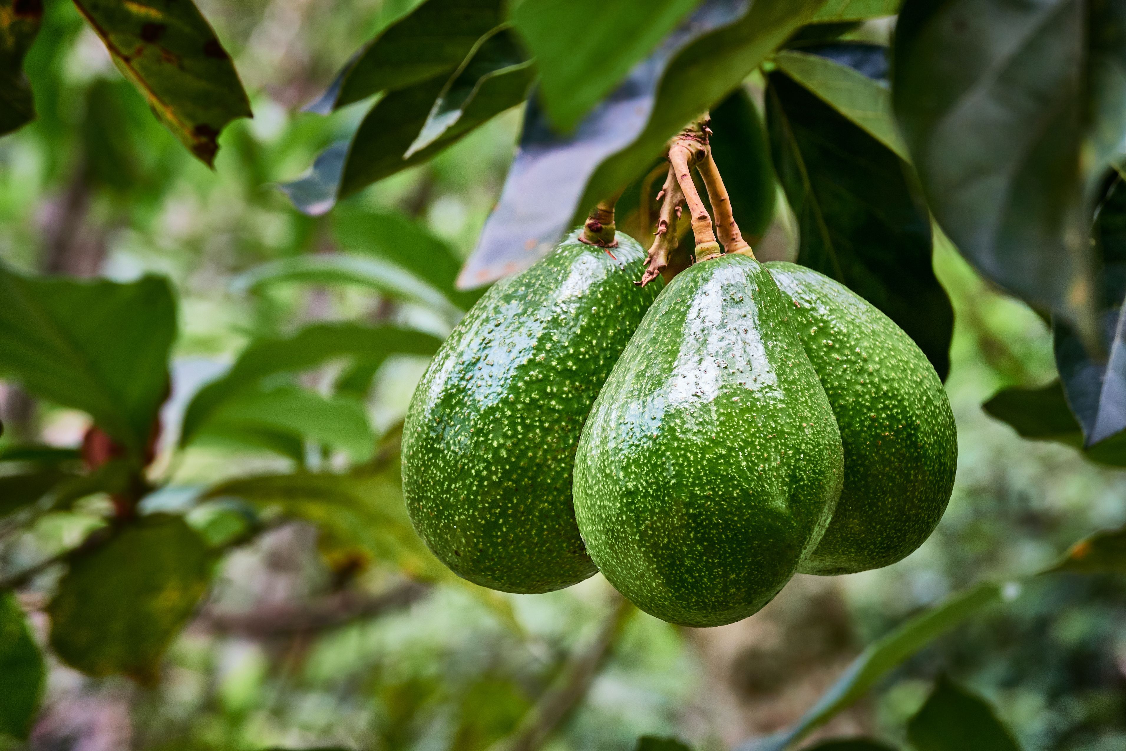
> Relative to the camera, is the avocado tree leaf at [857, 214] farther off than the cluster of hanging fruit?
[a] No
[b] Yes
b
> which one closer to camera, point [127, 572] or the green avocado at [709, 450]?
[a] the green avocado at [709, 450]
[b] point [127, 572]
a
> Which of the avocado stem at [722, 206] and point [660, 564] is the camera farther from?
[a] point [660, 564]
[b] the avocado stem at [722, 206]
b
> Point [34, 486] — depth?
[a] 71.2 centimeters
[b] 125.5 centimeters
a
> Estimate how far from the lens point [821, 160] is.
[a] 52.1 centimeters
[b] 17.1 centimeters
[c] 9.8 centimeters
[d] 29.8 centimeters
a
> If you measured straight from the avocado tree leaf at [857, 214] to the green avocado at [709, 450] with a ruler, what would you get?
[a] 16.5 centimeters
[b] 11.8 centimeters
a
> Work out how far the avocado stem at [722, 206] is from point [660, 564].
[a] 13.0 centimeters
[b] 8.7 centimeters
a
